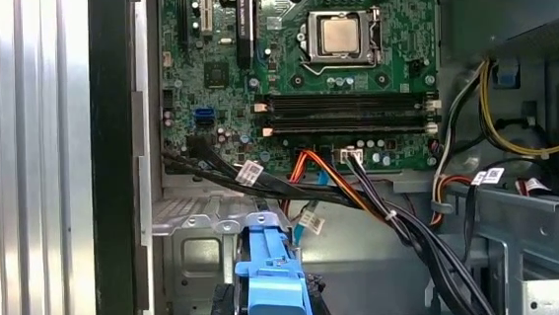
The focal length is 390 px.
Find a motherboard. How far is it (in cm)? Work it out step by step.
Position in the image: (299, 39)
Endpoints: (161, 41), (436, 37)
Span in the image = √((436 - 161)² + (41 - 37)²) = 275 px
Real span ≈ 24.3 cm
Depth = focal length · real span / span in the image = 390 · 24.3 / 275 = 34.5 cm
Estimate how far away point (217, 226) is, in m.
0.202
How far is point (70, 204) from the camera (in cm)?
35.7
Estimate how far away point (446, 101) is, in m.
0.354
